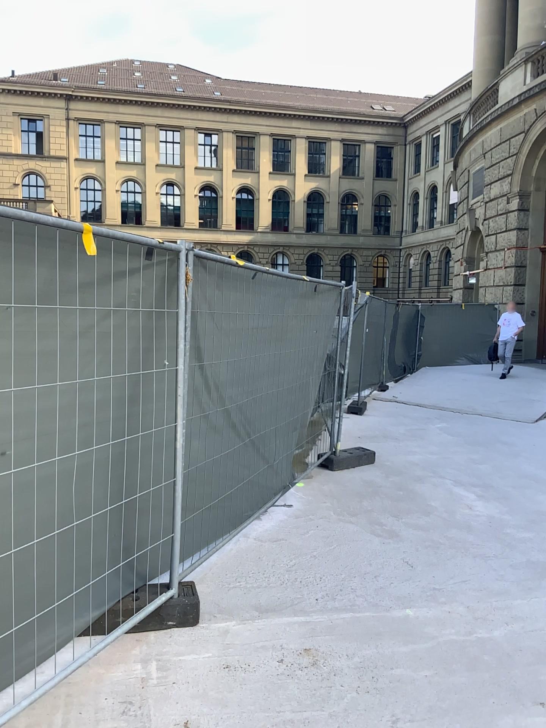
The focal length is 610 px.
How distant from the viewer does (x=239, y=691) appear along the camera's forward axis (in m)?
2.64

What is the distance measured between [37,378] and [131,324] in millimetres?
708

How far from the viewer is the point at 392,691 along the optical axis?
2695 millimetres

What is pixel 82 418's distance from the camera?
8.77ft

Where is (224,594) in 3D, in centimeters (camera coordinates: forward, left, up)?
(353, 27, -138)

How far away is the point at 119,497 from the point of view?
3.26 m

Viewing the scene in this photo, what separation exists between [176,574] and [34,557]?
0.96 m

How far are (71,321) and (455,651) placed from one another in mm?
2428

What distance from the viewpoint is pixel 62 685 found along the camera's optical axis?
8.58ft

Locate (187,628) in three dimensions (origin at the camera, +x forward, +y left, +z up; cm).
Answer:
(312, 43, -140)

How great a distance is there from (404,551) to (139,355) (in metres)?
2.39

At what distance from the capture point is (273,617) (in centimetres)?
328

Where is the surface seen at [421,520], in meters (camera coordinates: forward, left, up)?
(4.82, -1.18, -1.30)

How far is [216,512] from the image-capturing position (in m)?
4.19

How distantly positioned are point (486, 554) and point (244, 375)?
2.13 meters

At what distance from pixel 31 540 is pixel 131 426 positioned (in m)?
0.77

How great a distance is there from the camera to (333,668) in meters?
2.83

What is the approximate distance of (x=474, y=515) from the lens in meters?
4.98
